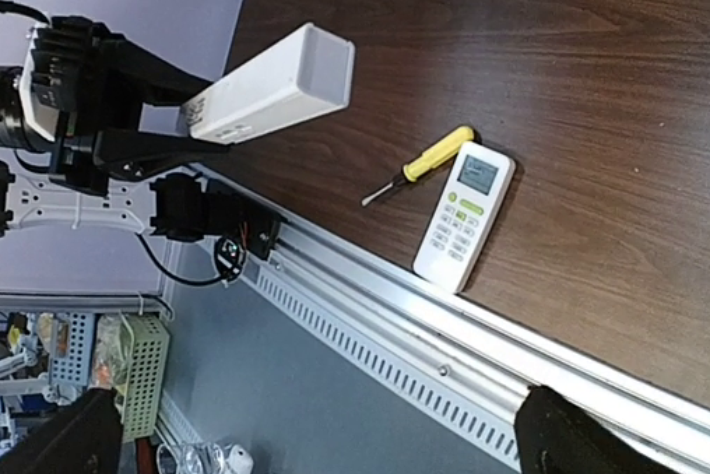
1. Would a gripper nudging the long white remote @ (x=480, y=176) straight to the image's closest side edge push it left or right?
right
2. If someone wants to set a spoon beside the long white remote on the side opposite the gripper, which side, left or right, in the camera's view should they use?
right
